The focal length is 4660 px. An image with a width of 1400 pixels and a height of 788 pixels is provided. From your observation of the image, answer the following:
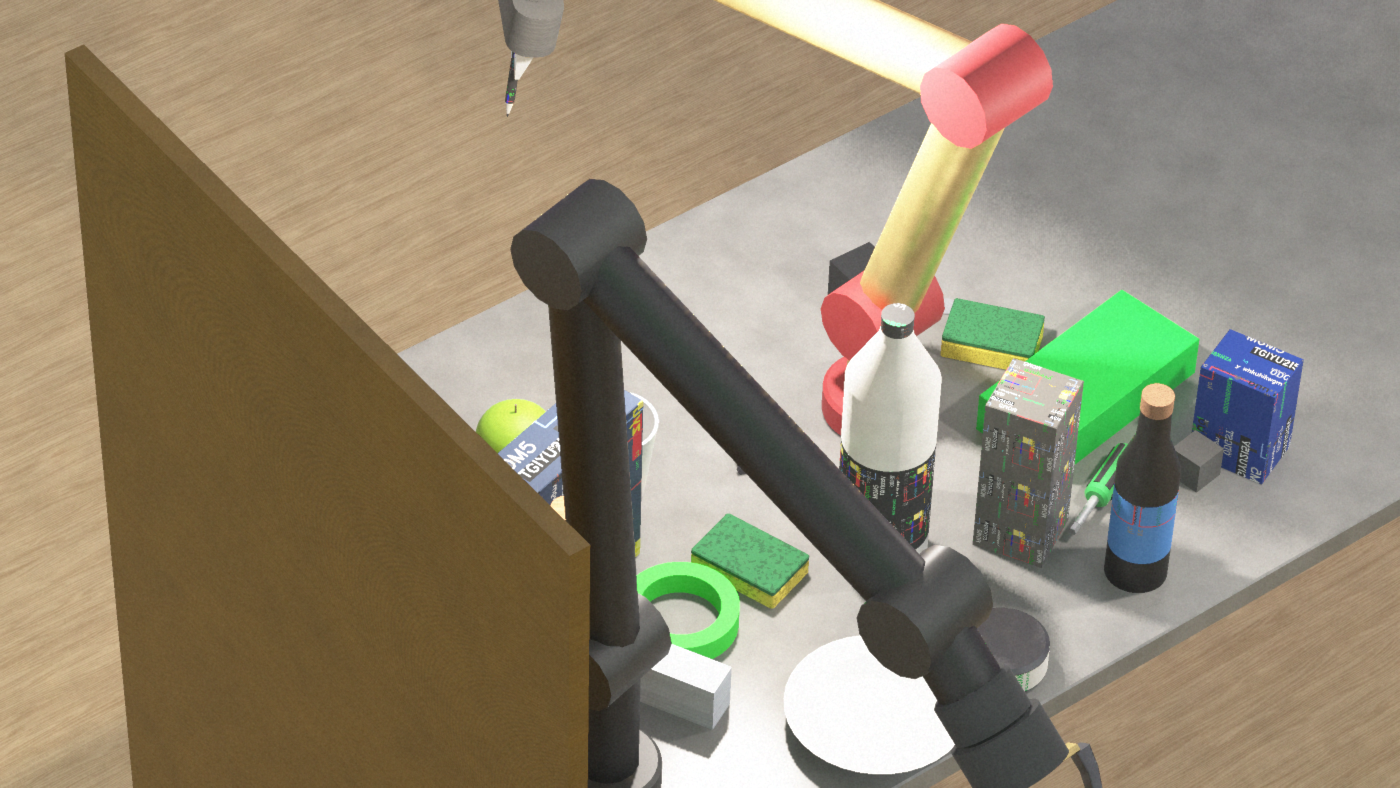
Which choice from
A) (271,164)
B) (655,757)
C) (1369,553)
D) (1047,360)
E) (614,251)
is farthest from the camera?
(271,164)

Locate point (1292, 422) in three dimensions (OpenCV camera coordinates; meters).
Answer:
(0.571, 0.027, 4.491)

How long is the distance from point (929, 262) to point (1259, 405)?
1.159ft

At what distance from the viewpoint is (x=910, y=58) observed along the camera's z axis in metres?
4.176

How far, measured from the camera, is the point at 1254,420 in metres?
4.431

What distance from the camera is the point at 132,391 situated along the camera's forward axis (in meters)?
4.275

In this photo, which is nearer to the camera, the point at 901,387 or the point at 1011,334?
the point at 901,387

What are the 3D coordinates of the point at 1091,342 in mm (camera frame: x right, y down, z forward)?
(382, -50, 4548)

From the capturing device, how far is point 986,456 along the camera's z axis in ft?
14.195

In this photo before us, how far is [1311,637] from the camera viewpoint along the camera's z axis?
5618mm

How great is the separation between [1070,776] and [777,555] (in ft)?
3.878

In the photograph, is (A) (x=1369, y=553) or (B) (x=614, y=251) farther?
(A) (x=1369, y=553)

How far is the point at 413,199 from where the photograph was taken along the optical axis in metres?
6.143

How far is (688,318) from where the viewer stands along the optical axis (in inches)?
147.18

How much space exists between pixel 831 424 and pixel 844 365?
0.063 metres

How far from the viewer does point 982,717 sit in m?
3.717

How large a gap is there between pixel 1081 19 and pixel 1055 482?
80.7cm
